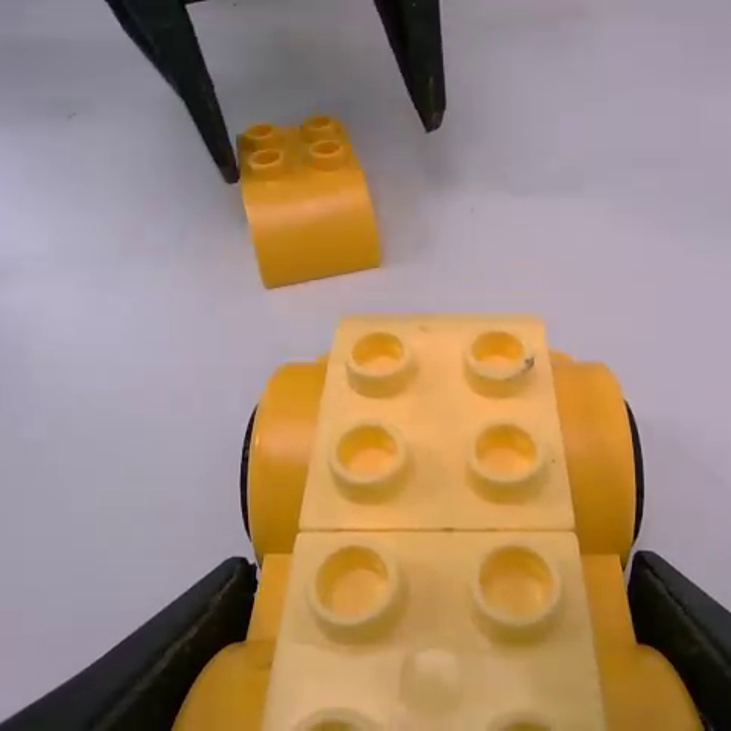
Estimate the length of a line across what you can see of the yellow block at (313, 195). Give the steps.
Real span ≈ 3.1 cm
Edges: (245, 210), (366, 185)
Apparent span = √((366 − 245)² + (210 − 185)²) = 124 px
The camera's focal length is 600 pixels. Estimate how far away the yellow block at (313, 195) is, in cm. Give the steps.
Distance from the camera = focal length × real span ÷ apparent span = 600 × 3.1 ÷ 124 = 15.0 cm
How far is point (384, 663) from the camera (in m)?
0.061
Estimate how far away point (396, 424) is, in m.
0.079
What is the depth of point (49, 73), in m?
0.260
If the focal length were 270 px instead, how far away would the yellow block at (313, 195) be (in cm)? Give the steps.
Distance from the camera = focal length × real span ÷ apparent span = 270 × 3.1 ÷ 124 = 6.8 cm
